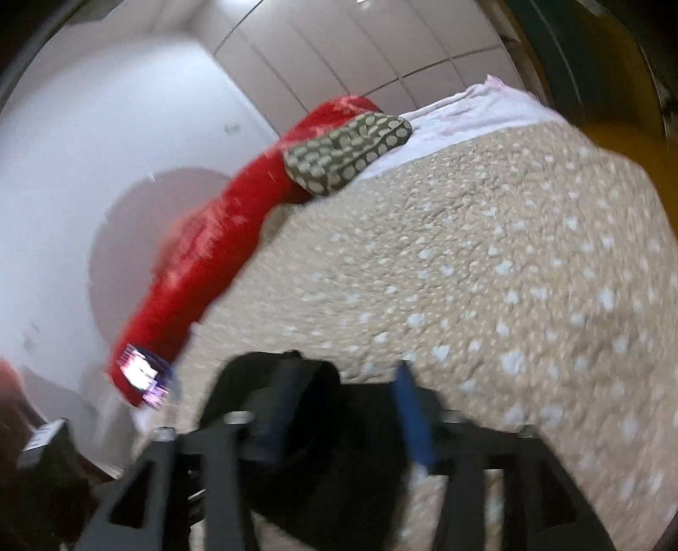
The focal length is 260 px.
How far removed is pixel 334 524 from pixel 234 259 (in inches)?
25.41

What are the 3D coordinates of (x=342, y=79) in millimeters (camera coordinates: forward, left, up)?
(1551, -13, 1777)

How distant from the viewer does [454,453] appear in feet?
0.198

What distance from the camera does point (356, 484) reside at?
0.423 feet

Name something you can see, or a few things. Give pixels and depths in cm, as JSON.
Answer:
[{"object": "pants", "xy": [354, 441], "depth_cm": 14.8}, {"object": "lit phone", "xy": [142, 373], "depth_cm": 46.2}]

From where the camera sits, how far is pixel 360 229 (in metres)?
0.413

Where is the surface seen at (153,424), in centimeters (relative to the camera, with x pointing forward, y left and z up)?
(37.3, 37.0, -24.5)

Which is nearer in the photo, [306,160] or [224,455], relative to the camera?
[224,455]

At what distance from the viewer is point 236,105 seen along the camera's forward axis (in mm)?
1775

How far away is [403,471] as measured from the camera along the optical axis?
5.64 inches

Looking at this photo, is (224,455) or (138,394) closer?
(224,455)

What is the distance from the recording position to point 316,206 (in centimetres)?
65.4

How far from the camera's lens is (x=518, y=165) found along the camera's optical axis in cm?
27.7

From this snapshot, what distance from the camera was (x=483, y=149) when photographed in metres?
0.365

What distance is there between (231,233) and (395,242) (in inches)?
19.65

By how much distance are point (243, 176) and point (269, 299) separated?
538 mm

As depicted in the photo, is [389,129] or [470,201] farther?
[389,129]

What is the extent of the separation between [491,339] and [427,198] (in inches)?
10.56
